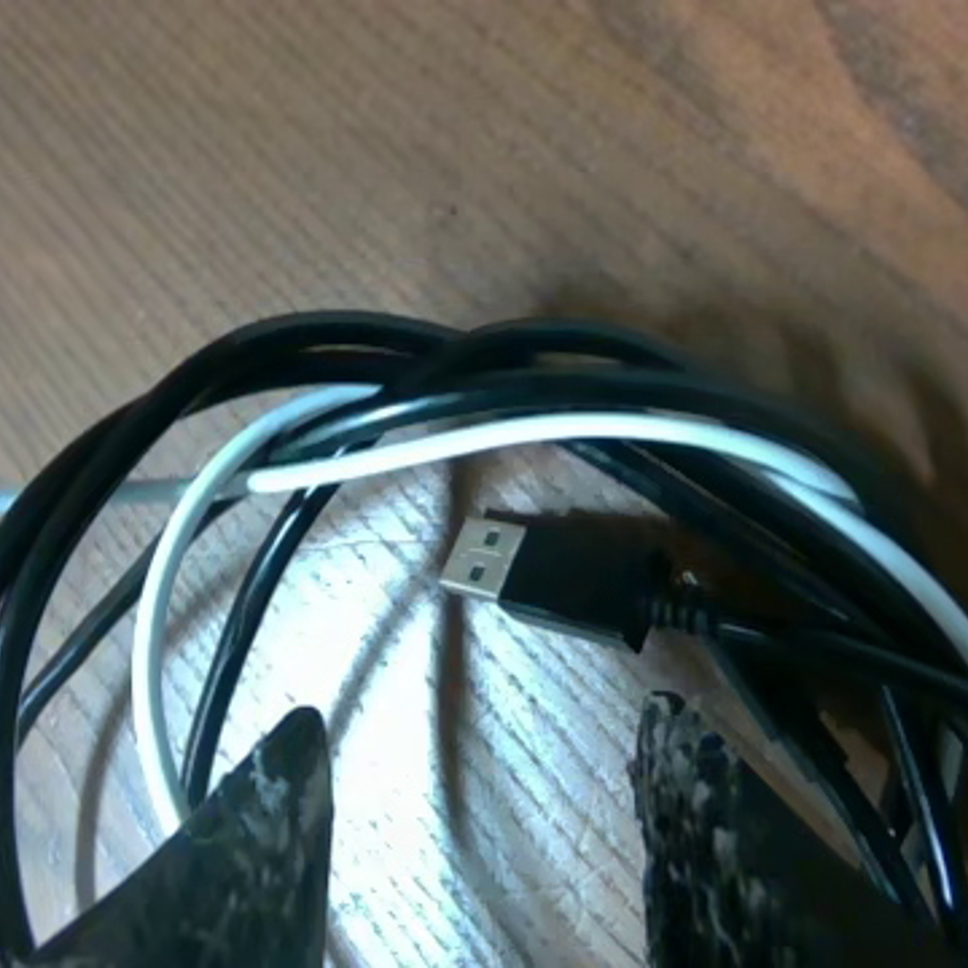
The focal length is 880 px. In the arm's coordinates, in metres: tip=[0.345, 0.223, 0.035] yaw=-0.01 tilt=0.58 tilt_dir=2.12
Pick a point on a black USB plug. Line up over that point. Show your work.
Black USB plug: at (574, 576)
Going straight down, the gripper lands at: (558, 715)
Error right in the image ≈ 0.006 m
Error up in the image ≈ 0.022 m
Image right, in the arm's axes = (cos(yaw), sin(yaw)) = (cos(-0.01), sin(-0.01)) = (1.000, -0.010)
Image up, in the arm's axes = (-sin(yaw), cos(yaw)) = (0.010, 1.000)
Move = error right · image right + error up · image up = 0.006 · (1.000, -0.010) + 0.022 · (0.010, 1.000) = (0.006, 0.022) m
Goal = tip + move = (0.345, 0.223) + (0.006, 0.022) = (0.351, 0.245) m
Distance to move = √(0.006² + 0.022²) = 0.023 m
Lined up before the move (within 0.02 m)? 0.023 ≥ 0.02, so no
